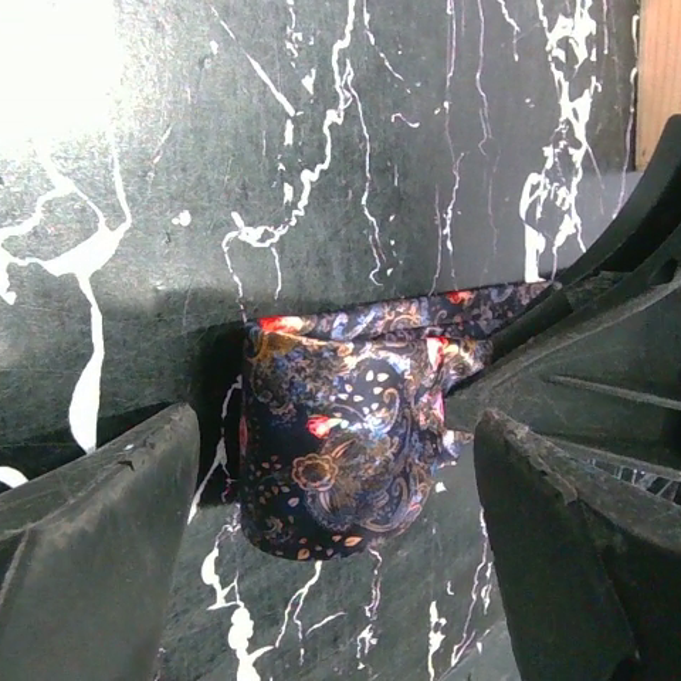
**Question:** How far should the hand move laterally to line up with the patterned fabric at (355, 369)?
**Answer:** 0.5cm to the right

